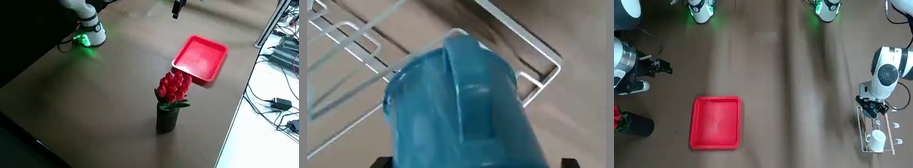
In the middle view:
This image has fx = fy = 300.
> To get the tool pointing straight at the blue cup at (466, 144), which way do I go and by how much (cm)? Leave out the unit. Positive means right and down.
(+0, -3)
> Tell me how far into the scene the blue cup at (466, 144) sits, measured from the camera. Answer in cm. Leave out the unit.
11
